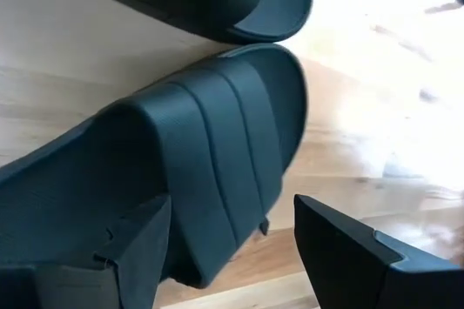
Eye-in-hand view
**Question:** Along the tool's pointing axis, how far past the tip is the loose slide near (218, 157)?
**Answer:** 1.8 centimetres

